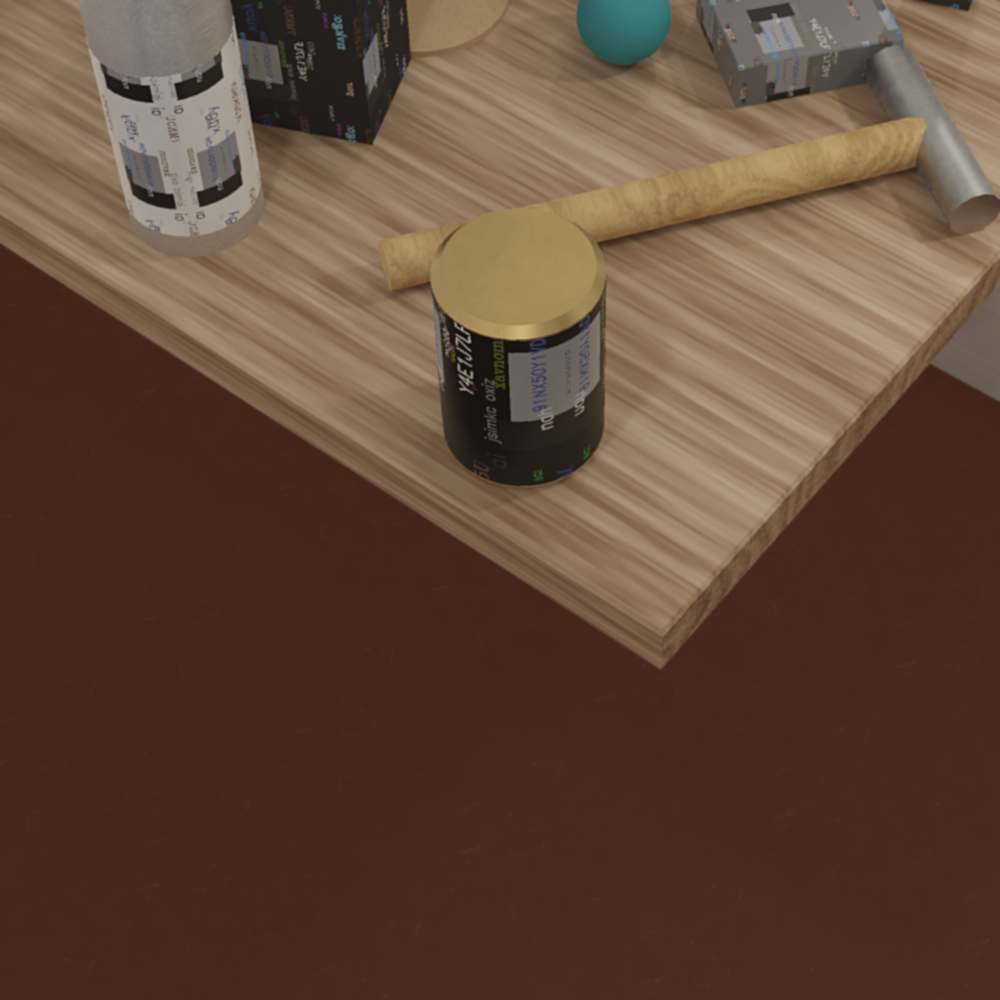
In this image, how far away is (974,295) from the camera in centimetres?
104.7

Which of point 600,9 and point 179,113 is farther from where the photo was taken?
point 600,9

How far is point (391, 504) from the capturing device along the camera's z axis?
6.741 feet

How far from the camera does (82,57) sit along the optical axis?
115.1cm

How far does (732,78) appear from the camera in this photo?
1.106 metres

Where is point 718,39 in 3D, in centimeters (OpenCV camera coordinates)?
(11.3, -23.8, 111.7)

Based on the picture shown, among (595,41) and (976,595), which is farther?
(976,595)

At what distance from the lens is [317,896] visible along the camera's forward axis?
5.956 ft

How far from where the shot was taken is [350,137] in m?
1.104

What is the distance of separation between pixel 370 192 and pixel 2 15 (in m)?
0.248

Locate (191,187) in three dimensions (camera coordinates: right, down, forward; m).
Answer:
(-0.146, -0.148, 1.025)

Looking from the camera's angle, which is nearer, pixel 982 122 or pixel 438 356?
pixel 438 356

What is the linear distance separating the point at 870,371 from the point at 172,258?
0.344 metres

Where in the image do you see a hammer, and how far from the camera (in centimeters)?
(772, 175), 105.3 centimeters

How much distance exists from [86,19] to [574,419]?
28.1cm

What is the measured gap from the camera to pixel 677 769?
1.876 m

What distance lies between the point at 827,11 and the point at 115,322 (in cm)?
122.7

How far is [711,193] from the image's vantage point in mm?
1049
